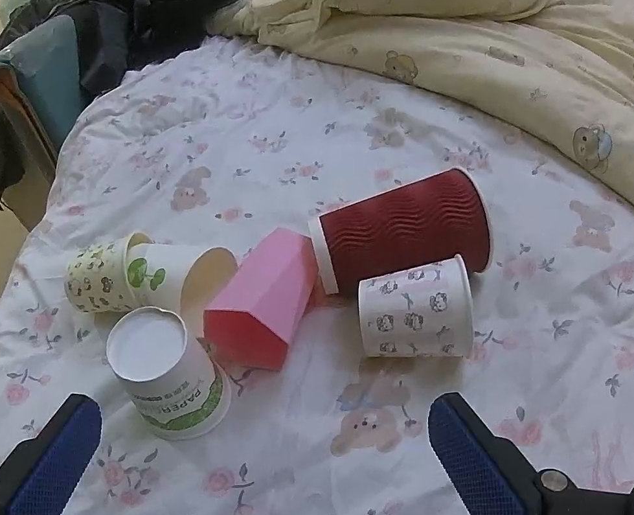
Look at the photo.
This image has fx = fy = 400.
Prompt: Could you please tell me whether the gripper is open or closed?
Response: The gripper is open.

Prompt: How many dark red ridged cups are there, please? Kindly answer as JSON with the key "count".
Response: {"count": 1}

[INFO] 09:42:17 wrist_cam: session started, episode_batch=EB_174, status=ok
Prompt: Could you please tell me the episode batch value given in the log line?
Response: EB_174

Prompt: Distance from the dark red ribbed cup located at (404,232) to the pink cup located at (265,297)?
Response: approx. 10.6cm

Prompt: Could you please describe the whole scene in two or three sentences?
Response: Several cups lie on a pale sheet printed with flowers and teddy bears, including a dark red ridged one, a pink faceted one and some white ones with printed designs. A cream-colored bedcover with bear pictures is bunched up at the back. Two dark gripper fingers with blue pads reach in from the bottom corners.

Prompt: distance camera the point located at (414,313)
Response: approx. 23.9cm

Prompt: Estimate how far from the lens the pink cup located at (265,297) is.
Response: approx. 25.3cm

